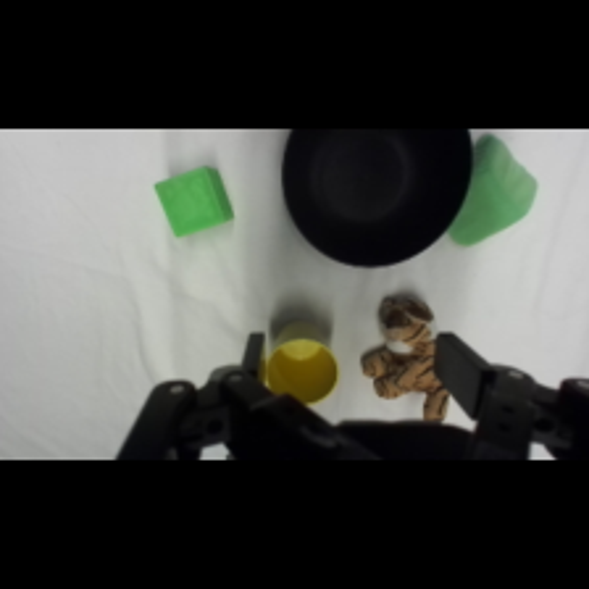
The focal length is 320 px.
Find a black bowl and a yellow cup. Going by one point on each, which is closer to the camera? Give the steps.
Black bowl: at (377, 190), depth ~ 35.4 cm
Yellow cup: at (301, 372), depth ~ 39.5 cm
Compare the depths: 35.4 < 39.5
Closer to the camera: black bowl
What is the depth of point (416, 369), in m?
0.357
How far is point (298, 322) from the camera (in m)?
0.401
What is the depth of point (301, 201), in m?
0.331
